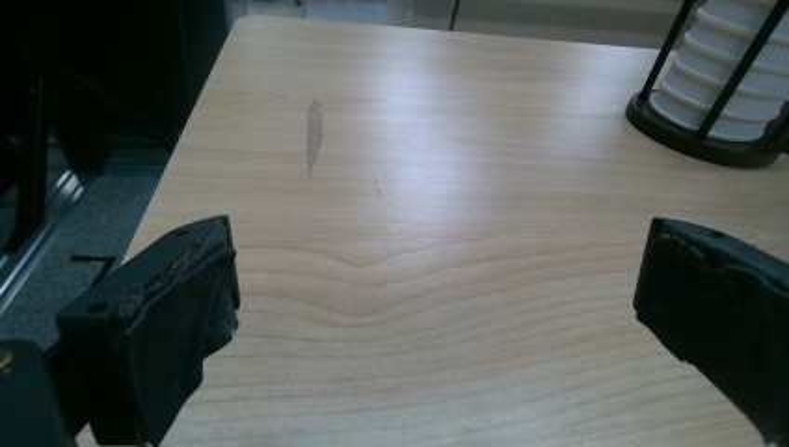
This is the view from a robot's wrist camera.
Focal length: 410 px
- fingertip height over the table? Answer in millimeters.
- The drop is 51 mm.
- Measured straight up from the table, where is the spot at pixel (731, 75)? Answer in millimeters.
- It's 55 mm up.
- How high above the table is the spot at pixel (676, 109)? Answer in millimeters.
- It's 21 mm up.
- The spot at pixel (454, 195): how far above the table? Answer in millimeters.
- It's 0 mm up.
